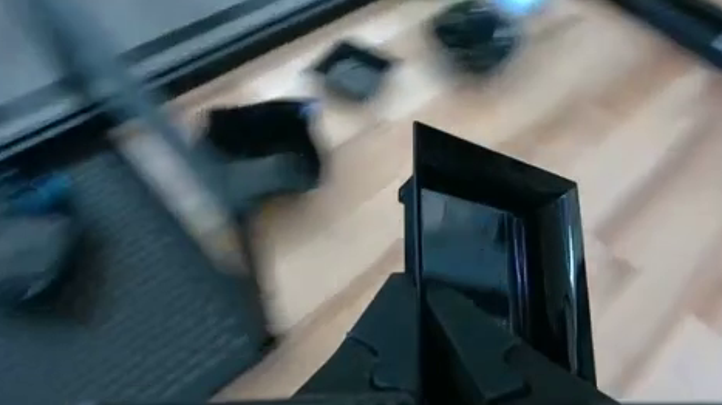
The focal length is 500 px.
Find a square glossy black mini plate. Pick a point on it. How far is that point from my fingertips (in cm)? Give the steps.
Where the fingertips would meet: at (424, 299), depth: about 11.0 cm
Square glossy black mini plate: at (351, 68), depth: about 45.7 cm
Forward = object depth - fingertip depth = 45.7 - 11.0 = 34.7 cm
Right of the fingertips: about -3.4 cm
Down from the fingertips: about -15.0 cm
Straight-line distance = sqrt(forward^2 + right^2 + down^2) = sqrt(34.7^2 + (-3.4)^2 + (-15.0)^2) = 38.0 cm
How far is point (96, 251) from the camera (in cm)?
34.0
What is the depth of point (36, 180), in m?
0.363
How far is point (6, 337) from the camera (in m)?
0.304
